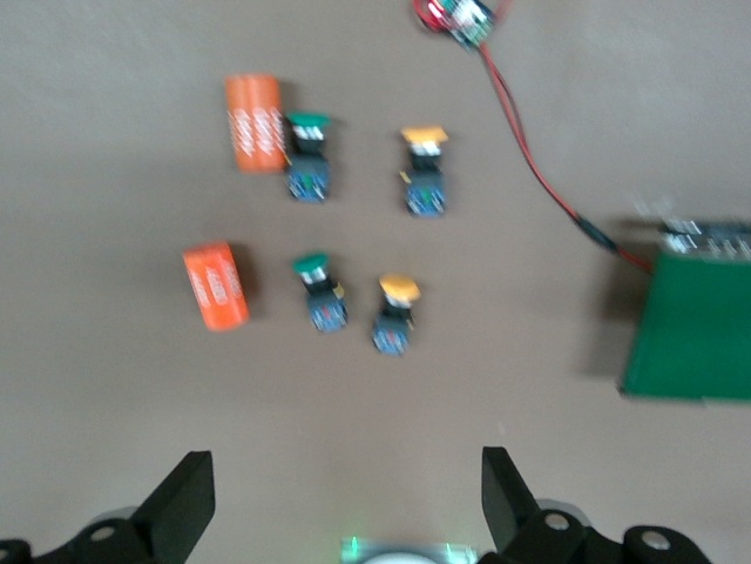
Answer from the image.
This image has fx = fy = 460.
State whether the yellow-capped button seen at <400, 287> appears left or right of the gripper.
Answer:
Right.
What direction, left or right, puts the gripper in line with the green cap seen at <309, 263>?
Answer:
Left.
What's the horizontal offset of the orange cylinder seen at <254, 99> from the tool tip in this view (centimetres)? A rough figure will do.
Answer:
Left 10 cm.
Approach-axis distance from fingertips to the orange cylinder seen at <254, 99>, please. In centimetres, please. A rough figure will do.
Answer:
Approx. 25 cm.
find the forward offset of the green cap seen at <309, 263> from the fingertips along the gripper's pointing direction
In centimetres, please. A rough figure will do.
Answer:
Approx. 31 cm.
